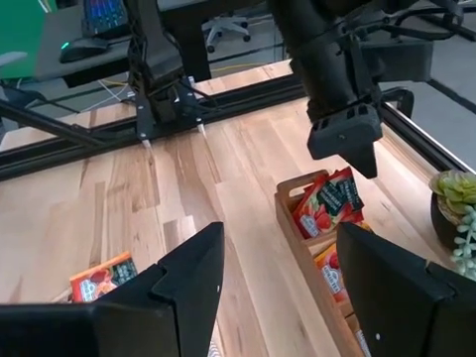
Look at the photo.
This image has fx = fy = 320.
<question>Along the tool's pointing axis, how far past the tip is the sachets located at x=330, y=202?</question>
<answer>9.2 in</answer>
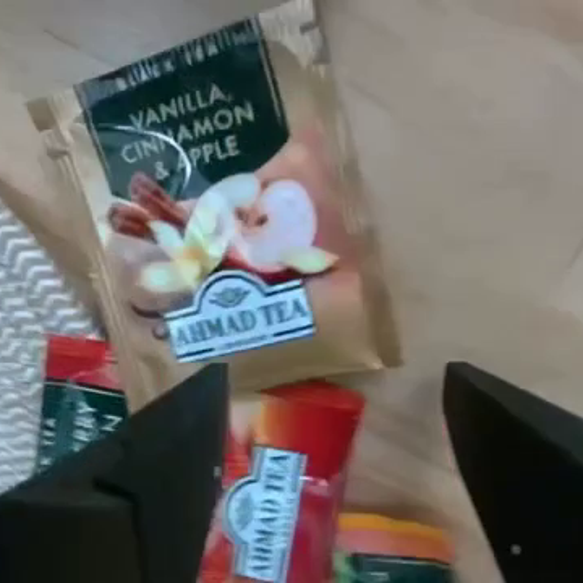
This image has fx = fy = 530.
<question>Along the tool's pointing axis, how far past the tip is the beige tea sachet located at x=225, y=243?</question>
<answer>0.7 in</answer>
